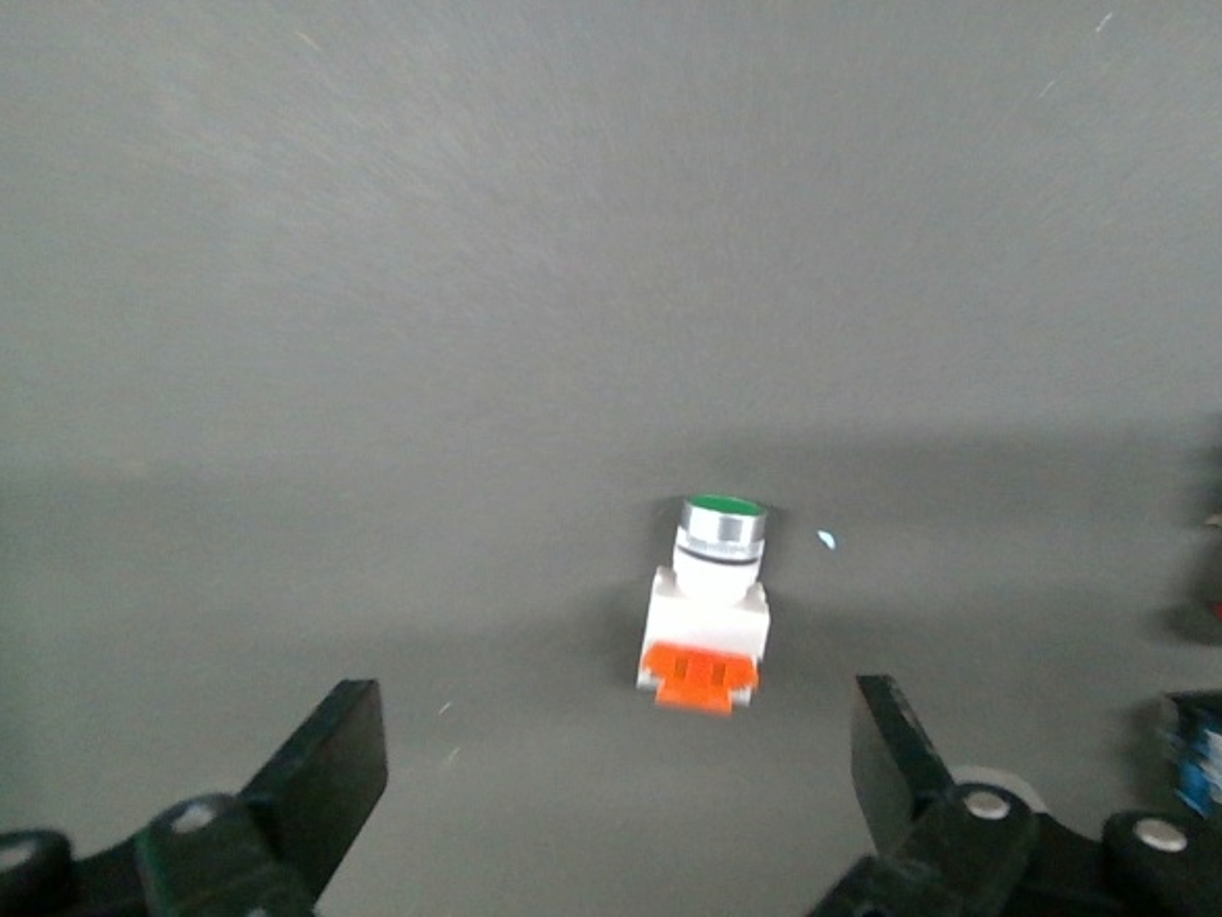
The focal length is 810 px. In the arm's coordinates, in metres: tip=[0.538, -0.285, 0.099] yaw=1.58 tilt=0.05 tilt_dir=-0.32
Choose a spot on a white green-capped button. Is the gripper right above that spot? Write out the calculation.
White green-capped button: pixel (707, 606)
Going straight down, the gripper lands at: (645, 574)
Error right in the picture ≈ 0.020 m
Error up in the picture ≈ -0.004 m
Picture right, in the arm's axes = (cos(yaw), sin(yaw)) = (cos(1.58), sin(1.58)) = (-0.009, 1.000)
Picture up, in the arm's axes = (-sin(yaw), cos(yaw)) = (-1.000, -0.009)
Move = error right · picture right + error up · picture up = 0.020 · (-0.009, 1.000) + (-0.004) · (-1.000, -0.009) = (0.004, 0.020) m
Target = tip + move = (0.538, -0.285) + (0.004, 0.020) = (0.542, -0.265) m
Distance to move = √(0.004² + 0.020²) = 0.02040 m
Lined up (within 0.02 m)? 0.02040 ≥ 0.02, so no
